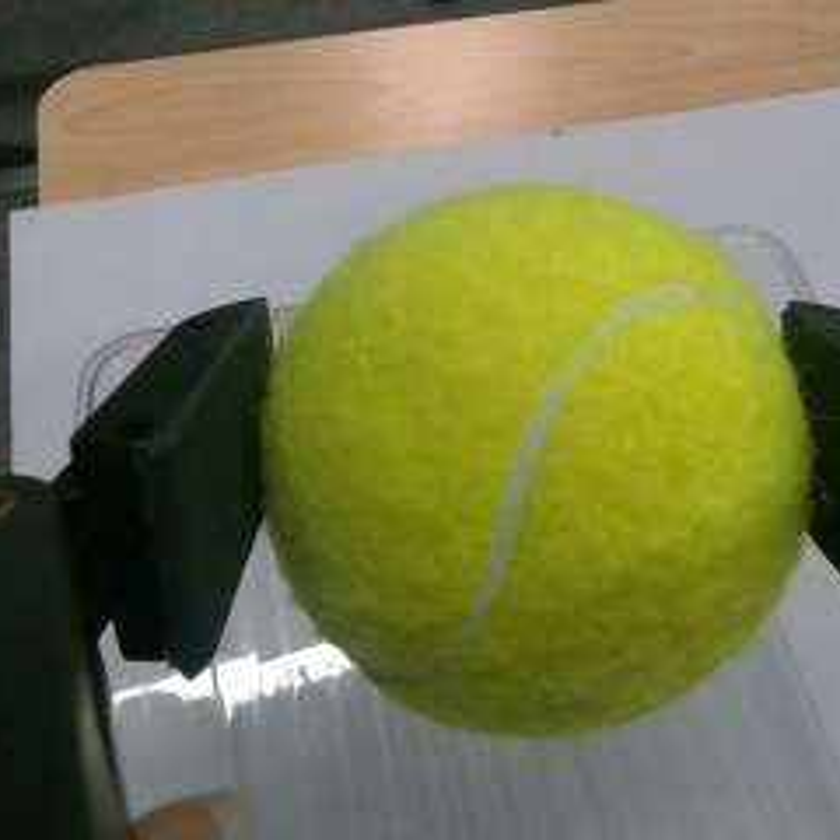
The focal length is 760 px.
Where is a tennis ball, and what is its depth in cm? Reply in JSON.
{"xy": [540, 446], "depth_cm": 7.7}
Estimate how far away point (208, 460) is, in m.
0.084
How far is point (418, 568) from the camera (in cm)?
8.2
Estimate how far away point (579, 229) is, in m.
0.088
